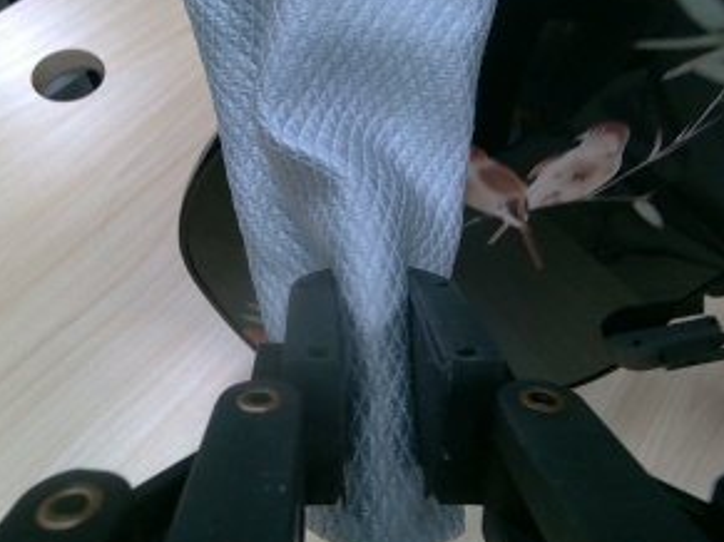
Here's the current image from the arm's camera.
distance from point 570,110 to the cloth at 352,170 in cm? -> 8.2 cm
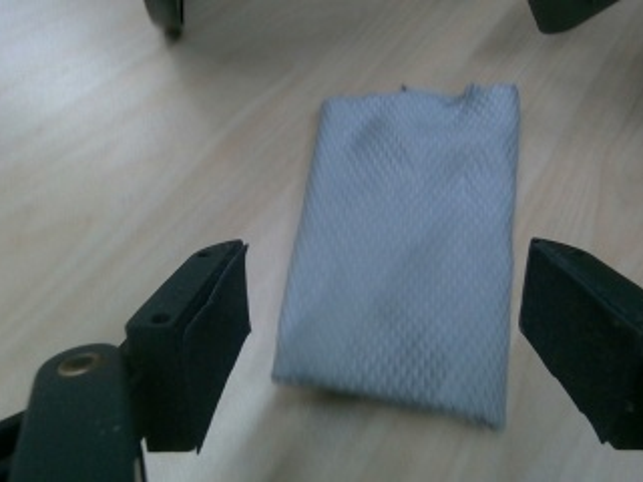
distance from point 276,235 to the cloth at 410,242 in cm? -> 5.1 cm
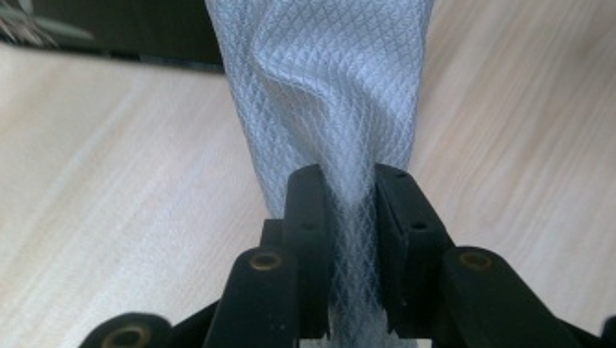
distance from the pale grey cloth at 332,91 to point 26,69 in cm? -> 14.9 cm
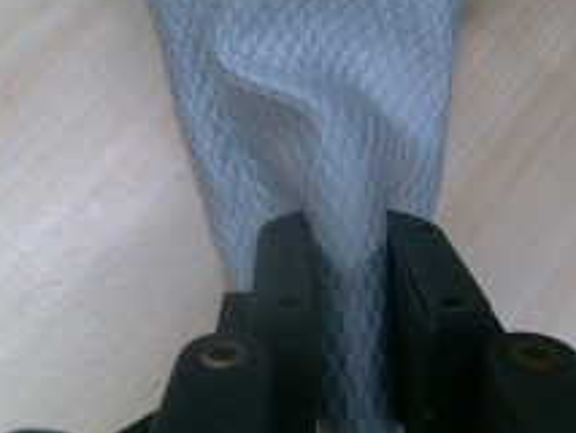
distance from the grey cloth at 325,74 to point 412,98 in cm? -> 1.7 cm
